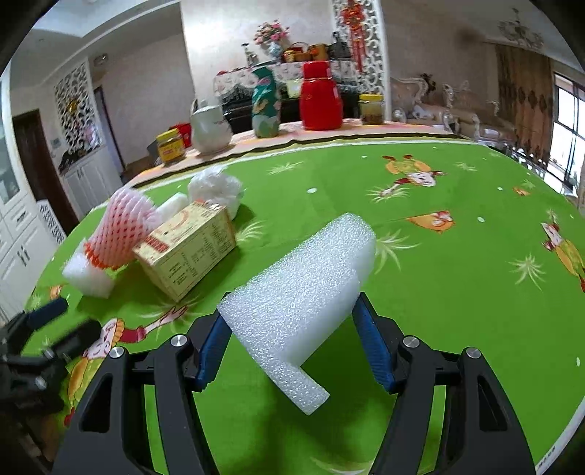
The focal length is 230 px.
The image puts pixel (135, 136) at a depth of 2882 millimetres.
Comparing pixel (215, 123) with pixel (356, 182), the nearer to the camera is pixel (356, 182).
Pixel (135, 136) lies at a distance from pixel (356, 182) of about 4201 millimetres.
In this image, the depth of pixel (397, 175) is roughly 336 millimetres.
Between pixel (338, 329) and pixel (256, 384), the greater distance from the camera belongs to pixel (338, 329).
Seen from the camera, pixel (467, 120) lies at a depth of 2287 millimetres.
